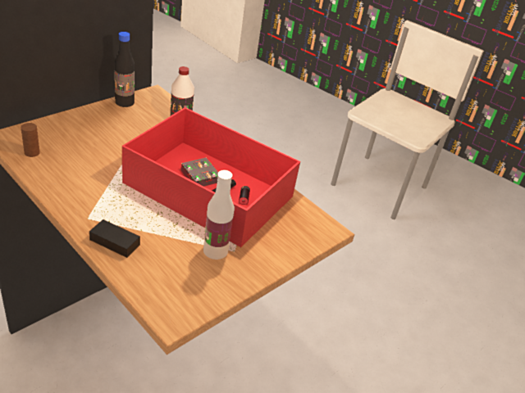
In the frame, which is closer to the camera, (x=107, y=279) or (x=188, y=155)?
(x=107, y=279)

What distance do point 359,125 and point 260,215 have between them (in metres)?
2.479

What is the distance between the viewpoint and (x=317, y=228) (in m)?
1.549

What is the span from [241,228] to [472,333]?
1.606 m

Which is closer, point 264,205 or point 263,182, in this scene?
point 264,205

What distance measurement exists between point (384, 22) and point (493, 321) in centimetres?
189.6

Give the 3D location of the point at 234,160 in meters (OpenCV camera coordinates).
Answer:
(-0.080, -0.103, 1.680)

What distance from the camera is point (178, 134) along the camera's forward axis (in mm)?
1713

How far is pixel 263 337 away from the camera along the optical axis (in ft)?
7.938

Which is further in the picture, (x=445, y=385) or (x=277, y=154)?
(x=445, y=385)

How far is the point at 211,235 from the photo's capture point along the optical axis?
4.483ft

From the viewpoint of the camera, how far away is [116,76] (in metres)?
1.806

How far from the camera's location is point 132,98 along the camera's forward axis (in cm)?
186.4

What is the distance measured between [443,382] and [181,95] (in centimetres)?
154.7

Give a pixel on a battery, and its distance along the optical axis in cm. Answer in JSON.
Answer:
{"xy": [244, 195], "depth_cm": 156.5}

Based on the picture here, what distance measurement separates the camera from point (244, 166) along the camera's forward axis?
1672 mm

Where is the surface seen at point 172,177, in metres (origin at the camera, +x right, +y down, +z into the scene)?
(-0.220, -0.047, 1.460)

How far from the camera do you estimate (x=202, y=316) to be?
4.180 feet
